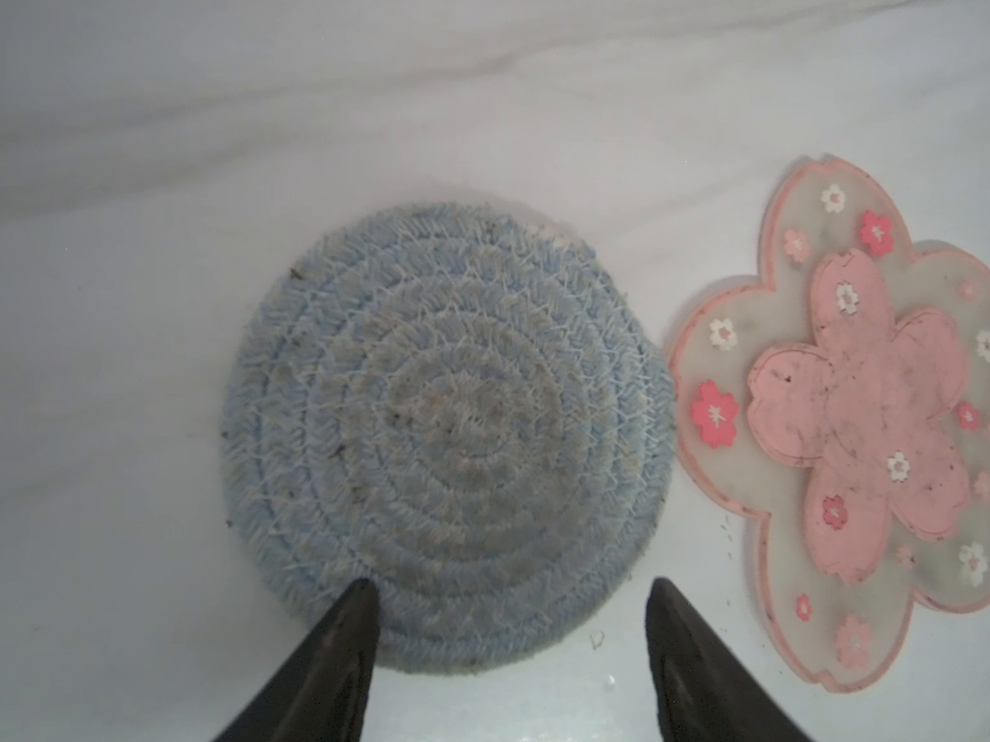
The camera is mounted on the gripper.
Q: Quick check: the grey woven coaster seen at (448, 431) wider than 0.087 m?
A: yes
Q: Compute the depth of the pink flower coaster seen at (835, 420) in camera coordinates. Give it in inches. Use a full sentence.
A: The z-distance from the camera to the pink flower coaster seen at (835, 420) is 6 in.
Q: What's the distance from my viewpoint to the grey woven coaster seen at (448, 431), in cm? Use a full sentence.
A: In camera coordinates, the grey woven coaster seen at (448, 431) has a depth of 10 cm.
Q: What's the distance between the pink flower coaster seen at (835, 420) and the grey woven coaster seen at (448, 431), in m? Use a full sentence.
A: The real-world distance between the pink flower coaster seen at (835, 420) and the grey woven coaster seen at (448, 431) is approximately 0.13 m.
